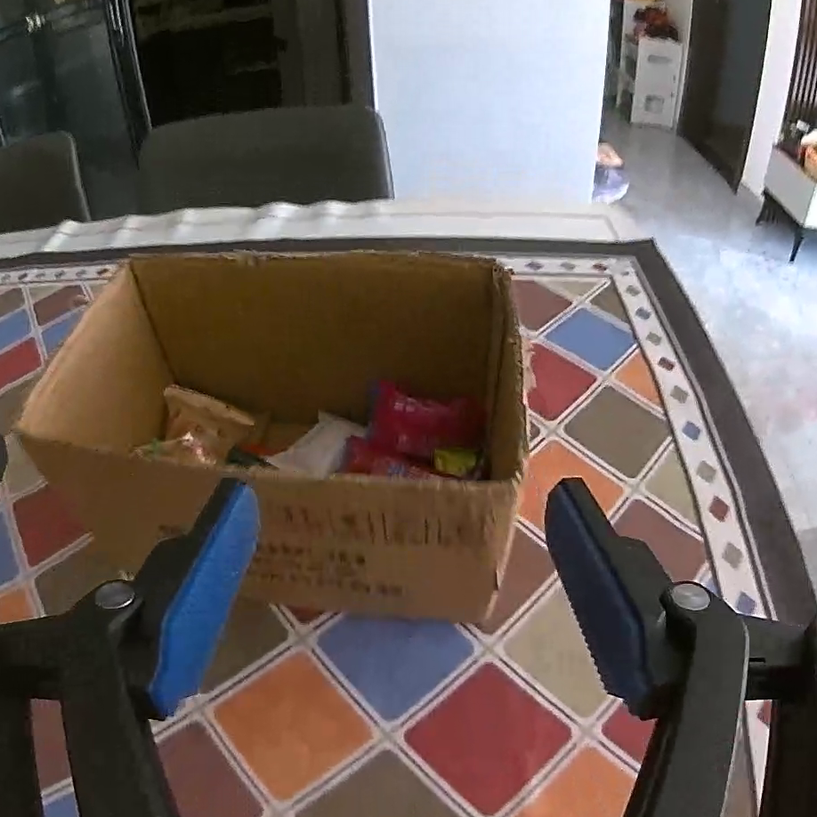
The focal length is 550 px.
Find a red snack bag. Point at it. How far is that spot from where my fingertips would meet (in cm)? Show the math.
Where the fingertips would meet: at (406, 489), depth ≈ 12.9 cm
Red snack bag: at (405, 425), depth ≈ 34.3 cm
Ahead = object depth - fingertip depth = 34.3 - 12.9 = 21.4 cm
Right of the fingertips ≈ 0.1 cm
Down from the fingertips ≈ 1.9 cm
Distance = √(ahead² + right² + down²) = √(21.4² + 0.1² + 1.9²) = 21.5 cm
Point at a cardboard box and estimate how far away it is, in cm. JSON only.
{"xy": [282, 337], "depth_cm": 34.4}
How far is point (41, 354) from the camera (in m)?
0.487
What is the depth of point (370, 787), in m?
0.211
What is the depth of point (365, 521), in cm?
20.9
